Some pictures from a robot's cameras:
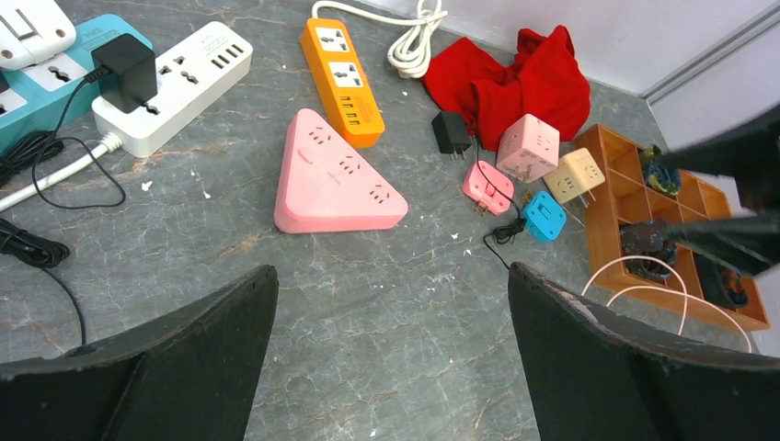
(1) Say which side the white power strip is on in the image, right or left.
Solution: Left.
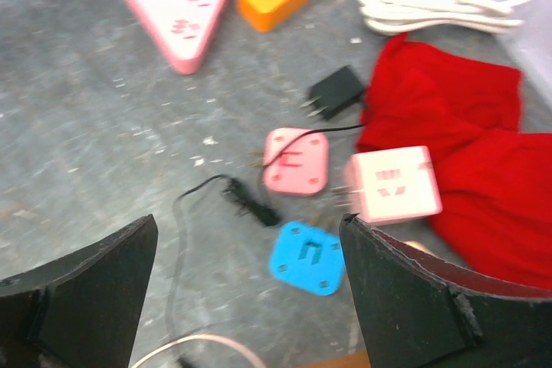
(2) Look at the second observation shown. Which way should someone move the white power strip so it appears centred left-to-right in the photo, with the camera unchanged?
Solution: Left.
